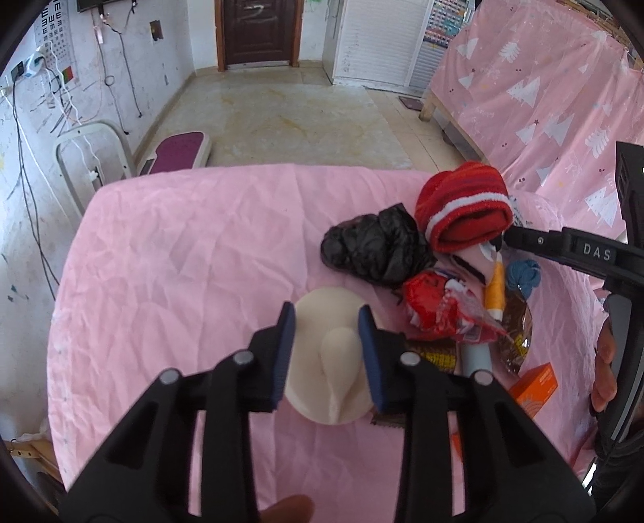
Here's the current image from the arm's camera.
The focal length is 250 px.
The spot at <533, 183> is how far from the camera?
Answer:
35.4 inches.
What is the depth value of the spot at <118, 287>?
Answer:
4.9 inches.
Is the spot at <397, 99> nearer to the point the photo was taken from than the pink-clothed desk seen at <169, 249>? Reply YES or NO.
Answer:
NO.
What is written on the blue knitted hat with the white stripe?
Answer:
The knitted hat with the white stripe is red, not blue, and no writing can be seen on it.
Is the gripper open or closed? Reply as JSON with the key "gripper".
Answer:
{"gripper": "open"}
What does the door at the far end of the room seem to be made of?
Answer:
The dark brown door looks like it is made of wood.
